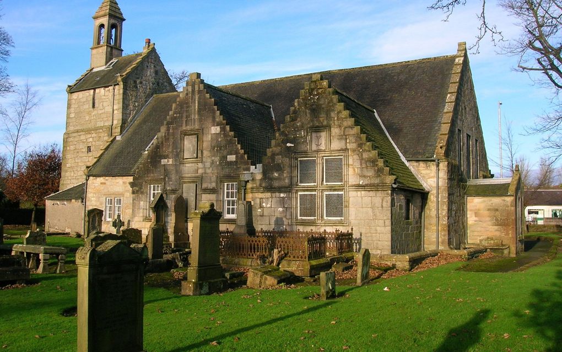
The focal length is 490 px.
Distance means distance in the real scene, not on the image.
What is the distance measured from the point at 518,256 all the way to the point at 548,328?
15930 millimetres

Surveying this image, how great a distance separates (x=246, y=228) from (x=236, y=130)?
6188mm

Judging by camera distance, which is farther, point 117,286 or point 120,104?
point 120,104

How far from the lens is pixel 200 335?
347 inches

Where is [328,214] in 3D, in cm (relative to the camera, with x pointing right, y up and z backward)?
(204, -166, -2100)

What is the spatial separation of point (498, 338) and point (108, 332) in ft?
21.5

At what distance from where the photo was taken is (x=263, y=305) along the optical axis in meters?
11.7

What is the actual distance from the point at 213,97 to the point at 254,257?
10.5 m

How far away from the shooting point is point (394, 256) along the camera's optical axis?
728 inches

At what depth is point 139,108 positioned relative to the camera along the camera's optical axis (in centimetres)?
3894

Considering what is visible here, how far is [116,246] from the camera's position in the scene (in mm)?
7305

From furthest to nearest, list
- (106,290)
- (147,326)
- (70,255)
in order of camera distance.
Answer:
1. (70,255)
2. (147,326)
3. (106,290)

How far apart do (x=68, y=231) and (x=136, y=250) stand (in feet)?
106

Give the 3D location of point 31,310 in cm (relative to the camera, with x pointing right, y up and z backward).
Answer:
(-578, -312, -1123)

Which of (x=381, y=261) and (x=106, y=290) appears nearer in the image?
(x=106, y=290)

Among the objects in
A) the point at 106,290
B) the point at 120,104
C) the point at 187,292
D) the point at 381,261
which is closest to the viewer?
the point at 106,290

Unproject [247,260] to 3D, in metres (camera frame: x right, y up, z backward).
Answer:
(-1.28, -3.19, -18.28)

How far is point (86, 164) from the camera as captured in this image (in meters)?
39.4

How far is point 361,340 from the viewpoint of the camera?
8.50 meters

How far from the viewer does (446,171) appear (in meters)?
22.7

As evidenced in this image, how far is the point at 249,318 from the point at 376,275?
7.59 metres

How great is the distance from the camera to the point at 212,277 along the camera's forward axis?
14875mm
